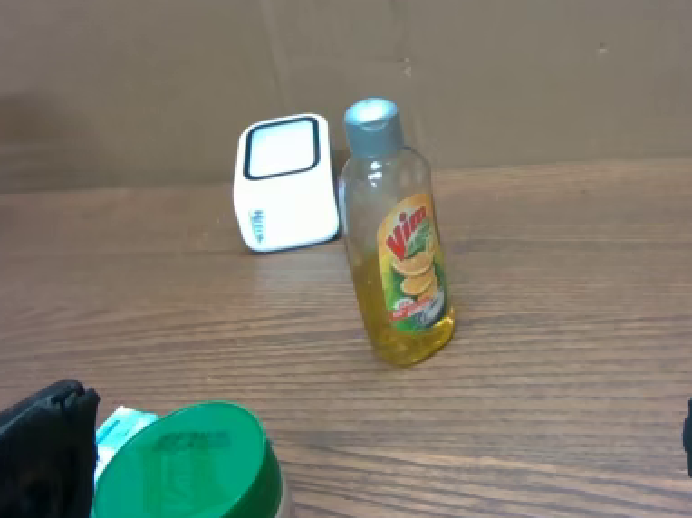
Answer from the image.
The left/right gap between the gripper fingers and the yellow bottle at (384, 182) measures 13 mm to the left.
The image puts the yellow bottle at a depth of 330 mm.
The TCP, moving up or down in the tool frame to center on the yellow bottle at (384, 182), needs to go 57 mm down.
